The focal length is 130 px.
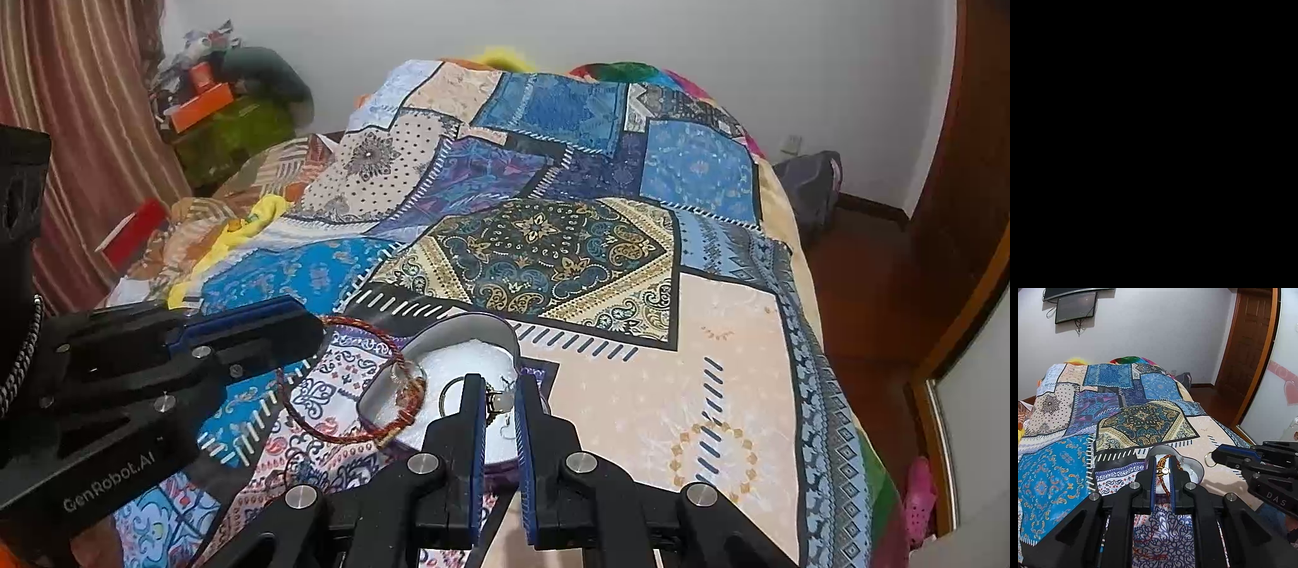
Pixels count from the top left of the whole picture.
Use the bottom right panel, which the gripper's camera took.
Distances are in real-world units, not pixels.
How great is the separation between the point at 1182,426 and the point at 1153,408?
95mm

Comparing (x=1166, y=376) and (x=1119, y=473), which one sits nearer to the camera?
(x=1119, y=473)

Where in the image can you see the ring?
(1209, 458)

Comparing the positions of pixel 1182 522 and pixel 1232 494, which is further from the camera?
pixel 1182 522

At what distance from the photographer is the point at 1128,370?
68.1 centimetres

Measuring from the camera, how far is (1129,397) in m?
0.484

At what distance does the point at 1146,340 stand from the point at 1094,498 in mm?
1563

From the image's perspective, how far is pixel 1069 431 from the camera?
342 mm

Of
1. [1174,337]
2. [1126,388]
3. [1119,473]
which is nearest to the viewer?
[1119,473]

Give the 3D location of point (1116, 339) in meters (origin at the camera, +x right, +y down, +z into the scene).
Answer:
(-0.443, -0.913, 1.104)

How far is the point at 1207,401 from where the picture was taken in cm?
181.7

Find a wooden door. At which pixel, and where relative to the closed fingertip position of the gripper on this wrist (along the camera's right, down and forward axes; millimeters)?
(1247, 342), offset (1225, -1242, 1110)

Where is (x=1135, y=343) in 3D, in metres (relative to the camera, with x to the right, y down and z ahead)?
(-0.258, -0.923, 1.220)

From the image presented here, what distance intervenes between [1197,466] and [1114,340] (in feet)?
4.652

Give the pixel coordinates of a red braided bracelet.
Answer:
(1164, 469)

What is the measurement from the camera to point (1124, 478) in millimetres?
217

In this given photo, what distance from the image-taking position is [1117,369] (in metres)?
0.671

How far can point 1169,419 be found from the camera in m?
0.342

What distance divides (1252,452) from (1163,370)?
0.763m

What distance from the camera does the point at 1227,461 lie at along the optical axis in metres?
0.130
